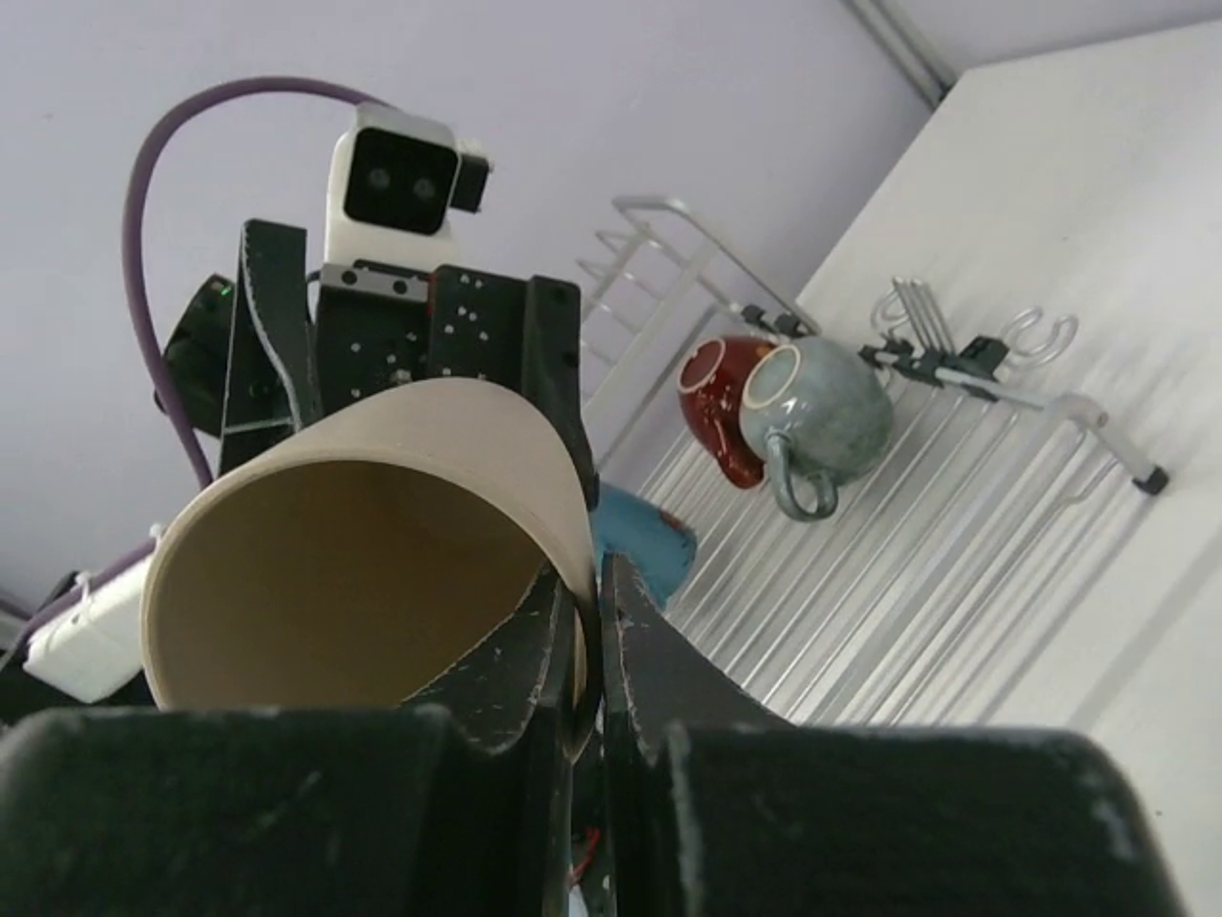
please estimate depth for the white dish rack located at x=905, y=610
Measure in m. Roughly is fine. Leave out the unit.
0.49
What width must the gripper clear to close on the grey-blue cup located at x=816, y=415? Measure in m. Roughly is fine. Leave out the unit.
0.09
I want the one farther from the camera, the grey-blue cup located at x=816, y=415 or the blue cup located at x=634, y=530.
blue cup
